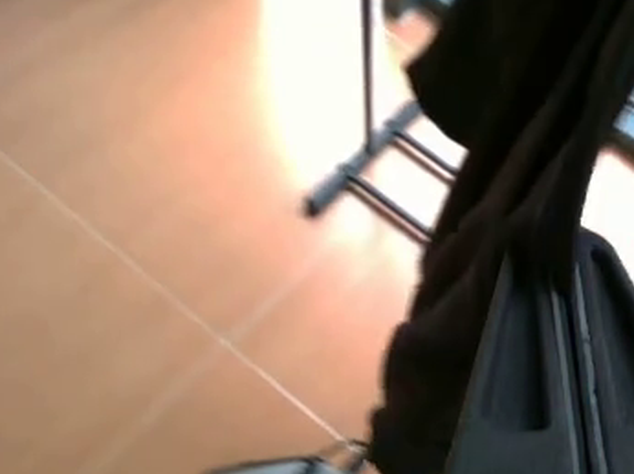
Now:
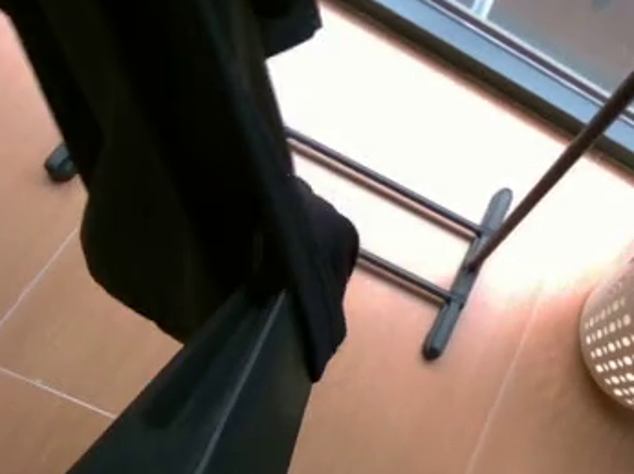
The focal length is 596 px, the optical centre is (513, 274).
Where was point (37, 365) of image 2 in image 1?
[267, 360]
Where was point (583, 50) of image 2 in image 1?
out of view
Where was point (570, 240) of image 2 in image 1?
out of view
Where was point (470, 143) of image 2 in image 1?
out of view
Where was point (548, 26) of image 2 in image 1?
out of view
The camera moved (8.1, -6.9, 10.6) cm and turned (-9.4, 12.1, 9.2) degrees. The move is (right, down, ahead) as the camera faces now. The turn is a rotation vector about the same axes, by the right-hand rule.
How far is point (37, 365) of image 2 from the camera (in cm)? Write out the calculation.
In image 1: (267, 360)
Lens distortion: too large to triangulate
Estimated depth ≈ 101.0 cm
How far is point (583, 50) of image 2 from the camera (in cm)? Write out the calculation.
In image 1: out of view, so can't triangulate
Estimated depth ≈ 144.1 cm
